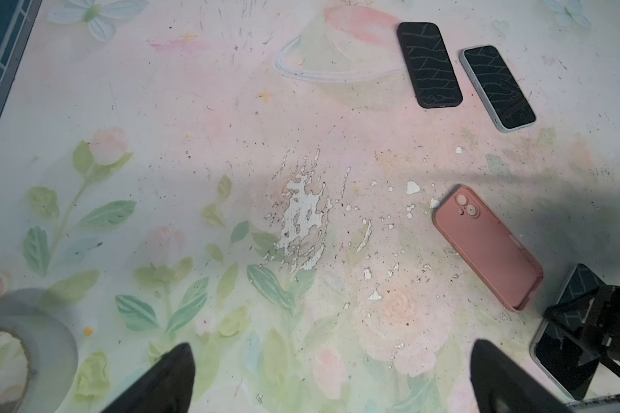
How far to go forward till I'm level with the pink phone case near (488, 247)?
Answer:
Roughly 23.4 centimetres.
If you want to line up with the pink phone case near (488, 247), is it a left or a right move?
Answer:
Going by the photo, right.
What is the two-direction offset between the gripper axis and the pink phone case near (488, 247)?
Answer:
The gripper should go 20.9 centimetres right and 14.0 centimetres down.
